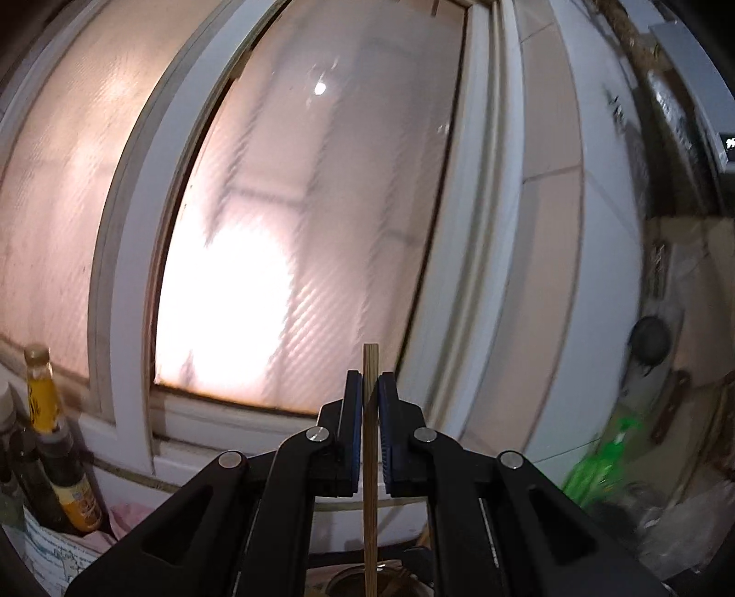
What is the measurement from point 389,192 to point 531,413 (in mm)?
308

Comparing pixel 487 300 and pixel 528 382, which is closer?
pixel 528 382

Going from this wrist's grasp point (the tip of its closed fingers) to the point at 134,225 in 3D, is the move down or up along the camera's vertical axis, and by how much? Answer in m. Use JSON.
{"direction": "up", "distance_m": 0.105}

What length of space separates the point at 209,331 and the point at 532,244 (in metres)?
0.392

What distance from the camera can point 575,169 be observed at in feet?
0.721

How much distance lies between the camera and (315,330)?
0.339m

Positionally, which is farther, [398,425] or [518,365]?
[518,365]

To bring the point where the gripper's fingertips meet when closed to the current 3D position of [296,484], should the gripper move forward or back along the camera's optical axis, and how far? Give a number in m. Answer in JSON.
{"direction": "back", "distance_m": 0.072}

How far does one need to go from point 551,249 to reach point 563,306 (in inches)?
2.62

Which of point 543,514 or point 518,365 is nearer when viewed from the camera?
point 543,514

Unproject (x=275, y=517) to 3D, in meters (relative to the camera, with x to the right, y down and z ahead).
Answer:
(-0.020, 0.047, 0.047)

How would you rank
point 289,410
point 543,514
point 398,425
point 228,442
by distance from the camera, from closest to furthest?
point 543,514, point 398,425, point 228,442, point 289,410

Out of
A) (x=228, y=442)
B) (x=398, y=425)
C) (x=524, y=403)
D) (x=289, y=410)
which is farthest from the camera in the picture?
(x=289, y=410)

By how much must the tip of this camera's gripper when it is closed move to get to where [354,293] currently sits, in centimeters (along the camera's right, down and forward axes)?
(-1.4, -5.1, 21.6)

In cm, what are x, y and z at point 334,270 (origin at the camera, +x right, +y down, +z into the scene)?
(-3.8, -4.3, 33.5)

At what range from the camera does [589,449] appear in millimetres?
307

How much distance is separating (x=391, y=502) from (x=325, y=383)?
0.603 feet

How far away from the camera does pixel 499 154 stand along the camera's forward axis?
0.308 m

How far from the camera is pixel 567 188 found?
23.2 cm

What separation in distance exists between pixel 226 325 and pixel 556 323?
359 mm

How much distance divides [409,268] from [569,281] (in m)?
0.202

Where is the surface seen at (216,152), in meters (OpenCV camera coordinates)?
(-0.178, -0.185, 0.267)

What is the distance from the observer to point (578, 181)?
216 mm

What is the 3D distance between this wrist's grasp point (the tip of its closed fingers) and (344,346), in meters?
0.225

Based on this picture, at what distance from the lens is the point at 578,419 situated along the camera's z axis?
10.45 inches

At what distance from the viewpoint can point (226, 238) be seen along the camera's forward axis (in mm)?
289

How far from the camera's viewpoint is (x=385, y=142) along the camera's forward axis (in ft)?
1.086
